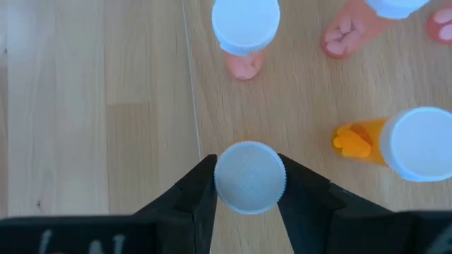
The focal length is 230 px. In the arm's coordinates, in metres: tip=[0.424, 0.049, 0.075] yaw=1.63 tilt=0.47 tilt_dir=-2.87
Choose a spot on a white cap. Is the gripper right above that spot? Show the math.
White cap: at (250, 169)
Going straight down, the gripper lands at: (247, 164)
Offset right in the picture ≈ 0.001 m
Offset up in the picture ≈ 0.000 m
Picture right, in the arm's axes = (cos(yaw), sin(yaw)) = (cos(1.63), sin(1.63)) = (-0.059, 0.998)
Picture up, in the arm's axes = (-sin(yaw), cos(yaw)) = (-0.998, -0.059)
Move = offset right × picture right + offset up × picture up = 0.001 × (-0.059, 0.998) + 0.000 × (-0.998, -0.059) = (0.000, 0.001) m
Goal = tip + move = (0.424, 0.049) + (0.000, 0.001) = (0.424, 0.050) m
Distance to move = √(0.000² + 0.001²) = 0.001 m
Lined up (within 0.02 m)? 0.001 < 0.02, so yes
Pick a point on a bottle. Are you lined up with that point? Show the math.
Bottle: at (364, 17)
Going straight down, the gripper lands at: (247, 164)
Offset right in the picture ≈ 0.053 m
Offset up in the picture ≈ 0.065 m
Picture right, in the arm's axes = (cos(yaw), sin(yaw)) = (cos(1.63), sin(1.63)) = (-0.059, 0.998)
Picture up, in the arm's axes = (-sin(yaw), cos(yaw)) = (-0.998, -0.059)
Move = offset right × picture right + offset up × picture up = 0.053 × (-0.059, 0.998) + 0.065 × (-0.998, -0.059) = (-0.068, 0.049) m
Goal = tip + move = (0.424, 0.049) + (-0.068, 0.049) = (0.356, 0.098) m
Distance to move = √((-0.068)² + 0.049²) = 0.084 m
Lined up (within 0.02 m)? 0.084 ≥ 0.02, so no
